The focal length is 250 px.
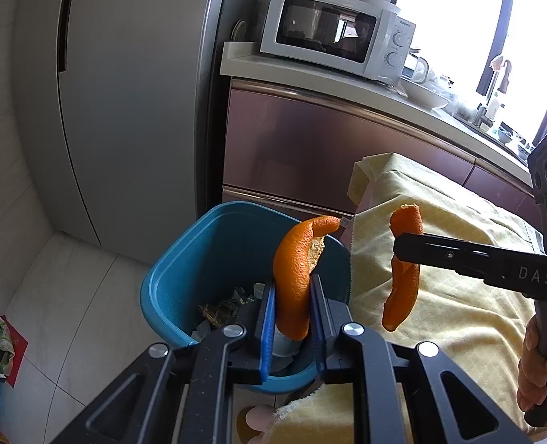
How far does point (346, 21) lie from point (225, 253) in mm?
697

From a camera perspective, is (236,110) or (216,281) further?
(236,110)

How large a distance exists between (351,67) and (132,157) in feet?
2.23

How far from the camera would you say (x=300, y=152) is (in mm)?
618

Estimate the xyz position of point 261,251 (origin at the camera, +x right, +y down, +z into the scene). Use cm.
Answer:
(-1.7, 4.0, 33.8)

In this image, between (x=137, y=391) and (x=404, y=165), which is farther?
(x=404, y=165)

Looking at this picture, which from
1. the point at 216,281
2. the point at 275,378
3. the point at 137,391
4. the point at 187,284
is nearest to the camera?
the point at 137,391

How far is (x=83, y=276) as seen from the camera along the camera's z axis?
0.83 m

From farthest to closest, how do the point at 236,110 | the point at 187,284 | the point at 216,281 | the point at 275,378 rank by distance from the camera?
the point at 236,110, the point at 216,281, the point at 187,284, the point at 275,378

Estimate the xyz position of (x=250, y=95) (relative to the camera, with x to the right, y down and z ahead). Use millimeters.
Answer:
(-59, -303, 537)

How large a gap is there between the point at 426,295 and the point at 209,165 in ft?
2.06

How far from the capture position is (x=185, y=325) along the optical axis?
0.31 metres

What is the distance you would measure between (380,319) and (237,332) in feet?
0.43

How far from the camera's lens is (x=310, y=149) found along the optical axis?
0.61 metres

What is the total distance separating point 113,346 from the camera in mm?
673

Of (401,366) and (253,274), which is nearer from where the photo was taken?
(401,366)

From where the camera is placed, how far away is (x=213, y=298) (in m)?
0.37

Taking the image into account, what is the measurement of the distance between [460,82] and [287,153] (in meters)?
1.02

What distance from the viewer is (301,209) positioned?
73.7 cm

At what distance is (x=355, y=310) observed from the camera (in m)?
0.19

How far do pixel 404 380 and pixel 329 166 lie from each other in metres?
0.61

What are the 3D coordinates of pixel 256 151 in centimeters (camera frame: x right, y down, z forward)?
(-4.6, -18.7, 63.8)

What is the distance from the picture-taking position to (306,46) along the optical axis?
0.59 m
